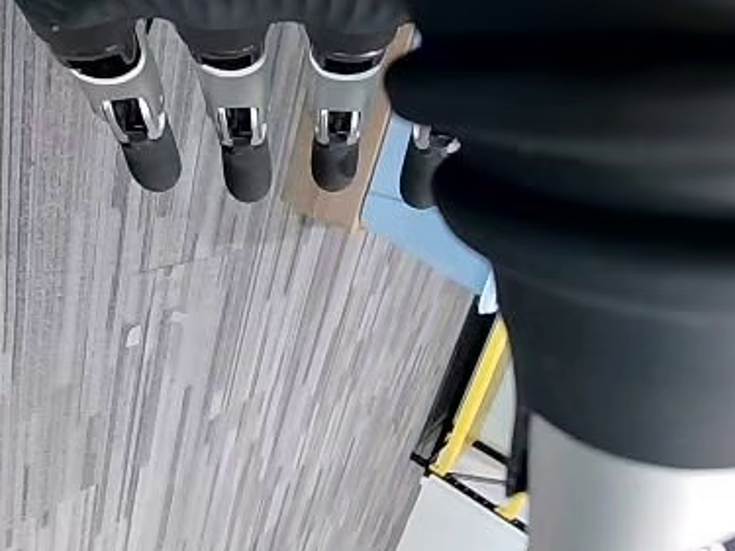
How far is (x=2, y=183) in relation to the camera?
67.2 centimetres

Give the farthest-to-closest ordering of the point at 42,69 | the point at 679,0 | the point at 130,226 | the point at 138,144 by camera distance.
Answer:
the point at 130,226
the point at 42,69
the point at 138,144
the point at 679,0

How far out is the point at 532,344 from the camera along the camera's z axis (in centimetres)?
6.8

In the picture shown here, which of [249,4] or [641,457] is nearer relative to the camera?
[641,457]

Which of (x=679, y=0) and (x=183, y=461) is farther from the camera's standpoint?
(x=183, y=461)

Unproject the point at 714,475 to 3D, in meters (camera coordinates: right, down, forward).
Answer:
(0.034, 0.020, 0.065)

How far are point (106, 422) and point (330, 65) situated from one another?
97.5cm

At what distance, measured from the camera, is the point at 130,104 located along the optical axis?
0.147 m

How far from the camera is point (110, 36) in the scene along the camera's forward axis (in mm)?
118

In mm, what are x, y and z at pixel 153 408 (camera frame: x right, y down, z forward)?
(-388, 243, 1062)

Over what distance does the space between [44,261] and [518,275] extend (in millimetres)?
815

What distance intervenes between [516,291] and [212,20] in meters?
0.064

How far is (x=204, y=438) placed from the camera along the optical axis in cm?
125.3

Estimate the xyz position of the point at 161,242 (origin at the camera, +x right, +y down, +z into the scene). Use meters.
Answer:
(-0.316, -0.052, 0.913)

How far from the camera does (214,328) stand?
3.662ft

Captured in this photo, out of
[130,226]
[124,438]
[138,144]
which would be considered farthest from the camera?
[124,438]

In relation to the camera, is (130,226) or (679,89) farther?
(130,226)

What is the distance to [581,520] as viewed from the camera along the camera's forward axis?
2.86 inches

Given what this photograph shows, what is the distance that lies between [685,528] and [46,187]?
79.1 cm

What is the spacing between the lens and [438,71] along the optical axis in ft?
0.207

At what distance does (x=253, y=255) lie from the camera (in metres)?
1.122

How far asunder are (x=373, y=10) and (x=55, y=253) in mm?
780

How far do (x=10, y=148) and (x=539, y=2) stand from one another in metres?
0.755
